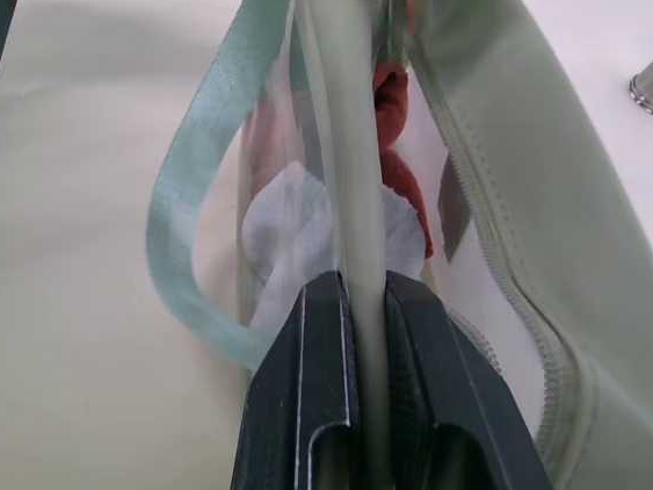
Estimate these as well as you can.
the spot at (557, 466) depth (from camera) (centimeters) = 7.4
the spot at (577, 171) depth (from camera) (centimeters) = 10.0
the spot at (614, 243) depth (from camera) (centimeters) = 9.4
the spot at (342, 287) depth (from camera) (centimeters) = 8.1
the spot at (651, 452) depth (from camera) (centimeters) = 7.5
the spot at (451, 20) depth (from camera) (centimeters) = 11.5
